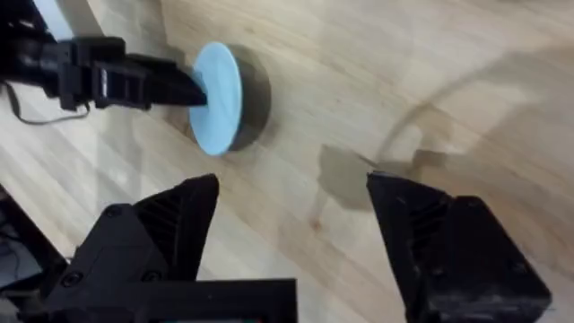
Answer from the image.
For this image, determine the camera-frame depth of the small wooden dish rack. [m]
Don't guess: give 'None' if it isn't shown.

None

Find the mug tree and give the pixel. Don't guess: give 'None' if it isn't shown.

None

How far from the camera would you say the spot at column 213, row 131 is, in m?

about 0.350 m

